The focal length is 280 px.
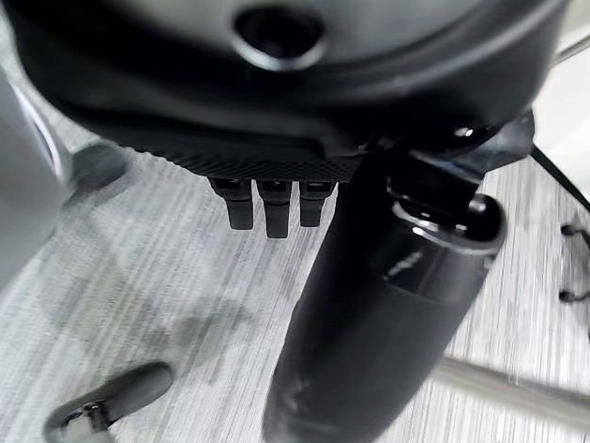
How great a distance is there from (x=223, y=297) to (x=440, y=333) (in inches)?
21.89

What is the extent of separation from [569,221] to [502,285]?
647 millimetres

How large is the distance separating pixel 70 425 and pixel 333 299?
1.915ft

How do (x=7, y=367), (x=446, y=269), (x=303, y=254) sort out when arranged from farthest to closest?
(x=303, y=254) > (x=7, y=367) > (x=446, y=269)

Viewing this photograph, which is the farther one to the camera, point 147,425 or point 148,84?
point 147,425

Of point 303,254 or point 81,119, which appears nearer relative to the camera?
point 81,119

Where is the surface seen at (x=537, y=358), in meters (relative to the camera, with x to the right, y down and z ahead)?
(0.862, 0.490, 0.962)

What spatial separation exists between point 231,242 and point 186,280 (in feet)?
0.365

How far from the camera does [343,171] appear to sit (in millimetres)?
77

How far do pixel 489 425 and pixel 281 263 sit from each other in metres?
0.808

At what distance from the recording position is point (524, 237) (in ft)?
3.480

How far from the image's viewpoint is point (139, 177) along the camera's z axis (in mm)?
551

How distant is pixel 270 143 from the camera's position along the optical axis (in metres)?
0.068

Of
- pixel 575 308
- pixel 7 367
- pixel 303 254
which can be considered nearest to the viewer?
pixel 7 367

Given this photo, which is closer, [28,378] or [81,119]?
[81,119]

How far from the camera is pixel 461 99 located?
5.4 cm

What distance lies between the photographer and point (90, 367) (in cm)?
47.0

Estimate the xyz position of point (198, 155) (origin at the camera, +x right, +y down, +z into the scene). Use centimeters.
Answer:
(-2.4, -1.7, 7.5)

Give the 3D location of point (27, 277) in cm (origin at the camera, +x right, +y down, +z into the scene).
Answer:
(-41.7, 8.8, 46.0)

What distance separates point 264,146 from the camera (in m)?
0.070

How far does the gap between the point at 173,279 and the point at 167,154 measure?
518 millimetres

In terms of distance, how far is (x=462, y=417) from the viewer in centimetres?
75.7

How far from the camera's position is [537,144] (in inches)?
44.50
